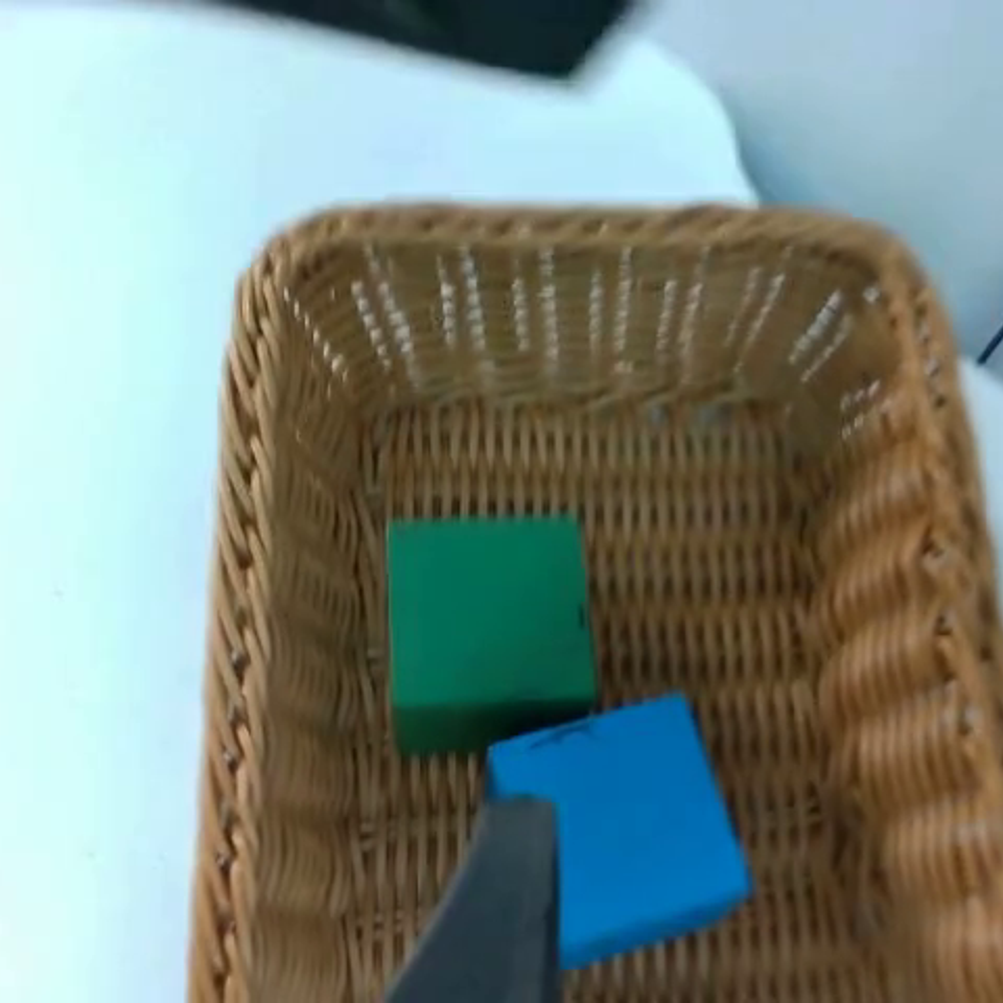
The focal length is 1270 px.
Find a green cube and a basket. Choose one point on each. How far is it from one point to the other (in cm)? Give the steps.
Green cube: pixel (490, 627), depth ≈ 31.3 cm
Basket: pixel (299, 627), depth ≈ 33.1 cm
Difference in the image plane ≈ 5.0 cm
Depth difference = 33.1 - 31.3 = 1.8 cm
Straight-line distance = √(difference in the image plane² + depth difference²) = √(5.0² + 1.8²) = 5.3 cm
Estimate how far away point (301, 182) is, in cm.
43.3
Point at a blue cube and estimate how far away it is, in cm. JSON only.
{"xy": [634, 826], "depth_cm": 29.6}
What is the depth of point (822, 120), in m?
0.432
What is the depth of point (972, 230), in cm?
42.1
